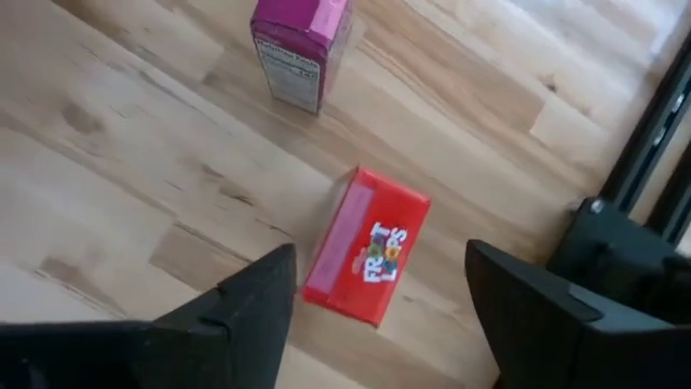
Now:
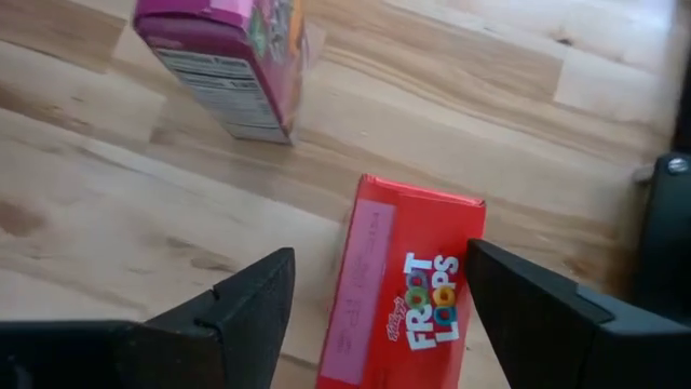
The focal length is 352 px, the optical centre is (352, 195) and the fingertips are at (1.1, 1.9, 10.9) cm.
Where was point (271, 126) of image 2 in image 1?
[310, 101]
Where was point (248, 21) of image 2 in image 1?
[330, 41]
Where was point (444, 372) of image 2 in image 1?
[380, 298]
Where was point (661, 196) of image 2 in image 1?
[577, 226]
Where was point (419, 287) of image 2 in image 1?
[378, 245]
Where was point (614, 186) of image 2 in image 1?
[551, 210]
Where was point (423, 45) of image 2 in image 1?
[443, 62]
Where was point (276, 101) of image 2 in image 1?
[323, 88]
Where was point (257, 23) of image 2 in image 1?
[334, 42]
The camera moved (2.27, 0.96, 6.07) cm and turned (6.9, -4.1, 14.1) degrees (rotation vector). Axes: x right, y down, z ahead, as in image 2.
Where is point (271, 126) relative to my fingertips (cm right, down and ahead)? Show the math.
In image 1: (310, 101)
Lens distortion: small
Without the rotation = (310, 101) rotated by (-6.9, 4.1, -14.1) degrees = (320, 155)
Disparity in x = 320 - 271 = 49 px
Pixels from centre = 320 - 352 = -32 px
Depth = (focal length * move right - pixels from centre * move ahead) / disparity = (352 * 2.27 - (-32) * 6.07) / 49 = (799.04 - (-194.24)) / 49 = 993.28 / 49 = 20.3 cm
Right of the camera = (x - centre x) * depth / focal length = (271 - 352) * 20.3 / 352 = -4.7 cm
Down from the camera = (y - centre y) * depth / focal length = (126 - 195) * 20.3 / 352 = -4.0 cm
From the fingertips = (right, down, depth) - fingertips = (-4.7, -4.0, 20.3) - (1.1, 1.9, 10.9) = (-5.8, -5.9, 9.4) cm
Would closing now pinch that exact spot? no
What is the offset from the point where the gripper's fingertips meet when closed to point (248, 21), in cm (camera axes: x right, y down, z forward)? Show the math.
In image 1: (330, 41)
Lens distortion: small
Without the rotation = (330, 41) rotated by (-6.9, 4.1, -14.1) degrees = (325, 96)
Disparity in x = 325 - 248 = 77 px
Pixels from centre = 325 - 352 = -27 px
Depth = (focal length * move right - pixels from centre * move ahead) / disparity = (352 * 2.27 - (-27) * 6.07) / 77 = (799.04 - (-163.89)) / 77 = 962.93 / 77 = 12.5 cm
Right of the camera = (x - centre x) * depth / focal length = (248 - 352) * 12.5 / 352 = -3.7 cm
Down from the camera = (y - centre y) * depth / focal length = (21 - 195) * 12.5 / 352 = -6.2 cm
From the fingertips = (right, down, depth) - fingertips = (-3.7, -6.2, 12.5) - (1.1, 1.9, 10.9) = (-4.8, -8.1, 1.6) cm
Would closing now pinch that exact spot? no
